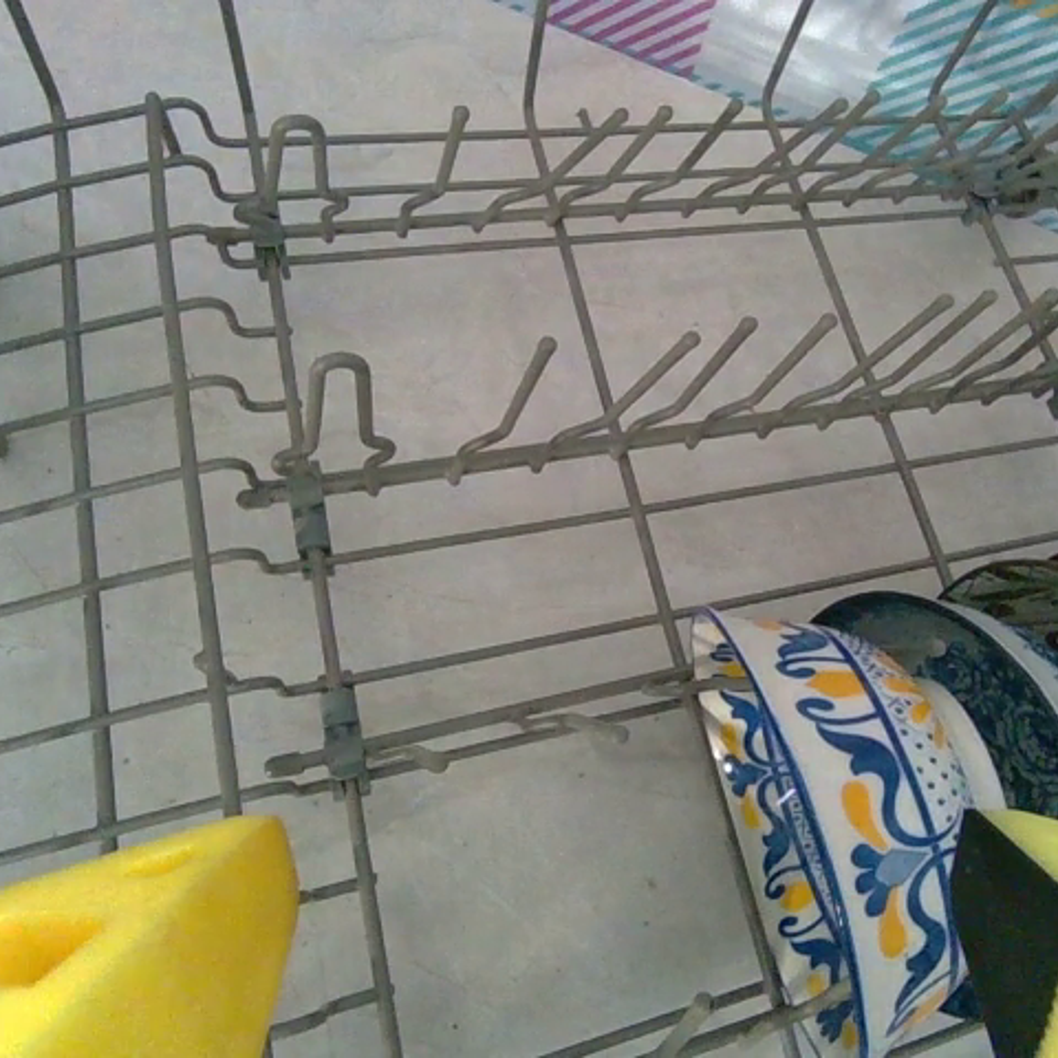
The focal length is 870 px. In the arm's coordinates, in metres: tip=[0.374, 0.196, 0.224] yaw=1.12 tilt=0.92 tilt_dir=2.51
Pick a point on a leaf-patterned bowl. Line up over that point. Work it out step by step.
Leaf-patterned bowl: pixel (838, 770)
Where the gripper would land: (476, 913)
Offset right in the picture ≈ 0.063 m
Offset up in the picture ≈ 0.024 m
Picture right, in the arm's axes = (cos(yaw), sin(yaw)) = (cos(1.12), sin(1.12)) = (0.436, 0.900)
Picture up, in the arm's axes = (-sin(yaw), cos(yaw)) = (-0.900, 0.436)
Move = offset right × picture right + offset up × picture up = 0.063 × (0.436, 0.900) + 0.024 × (-0.900, 0.436) = (0.006, 0.067) m
Target = tip + move = (0.374, 0.196) + (0.006, 0.067) = (0.380, 0.263) m
Distance to move = √(0.006² + 0.067²) = 0.067 m
Lined up before moving (within 0.02 m)? 0.067 ≥ 0.02, so no
